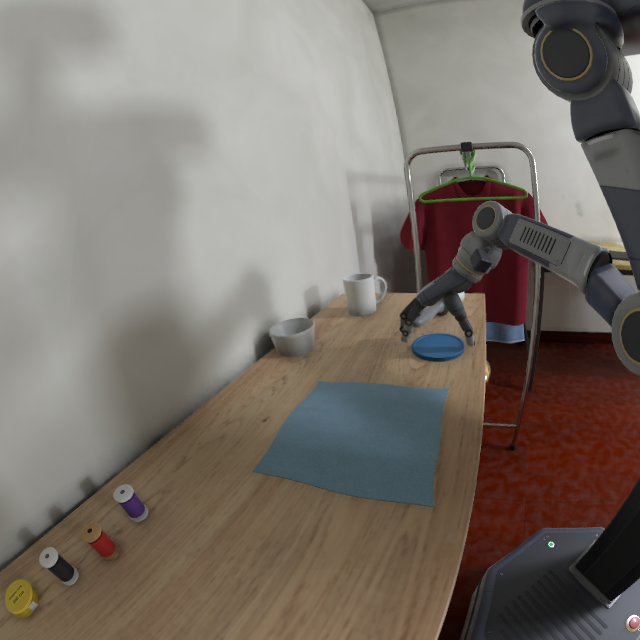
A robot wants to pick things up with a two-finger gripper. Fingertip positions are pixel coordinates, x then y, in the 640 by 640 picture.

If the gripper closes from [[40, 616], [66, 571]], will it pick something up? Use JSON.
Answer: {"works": false, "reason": "misses"}

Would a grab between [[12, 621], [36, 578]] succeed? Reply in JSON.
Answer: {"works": true}

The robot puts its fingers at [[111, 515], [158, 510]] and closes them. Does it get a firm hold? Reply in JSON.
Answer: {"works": true}

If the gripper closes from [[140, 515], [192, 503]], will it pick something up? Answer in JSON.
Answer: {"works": false, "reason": "finger_hits_object"}

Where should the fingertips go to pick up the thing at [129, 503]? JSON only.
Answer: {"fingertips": [[120, 519], [149, 497]]}

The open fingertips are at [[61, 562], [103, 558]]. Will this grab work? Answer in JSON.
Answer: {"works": false, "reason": "finger_hits_object"}

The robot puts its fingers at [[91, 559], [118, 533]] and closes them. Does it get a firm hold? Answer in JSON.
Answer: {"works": true}

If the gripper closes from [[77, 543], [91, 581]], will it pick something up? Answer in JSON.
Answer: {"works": false, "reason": "misses"}

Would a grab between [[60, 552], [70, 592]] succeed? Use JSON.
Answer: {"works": true}

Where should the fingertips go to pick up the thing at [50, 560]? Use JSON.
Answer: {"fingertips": [[53, 585], [75, 557]]}

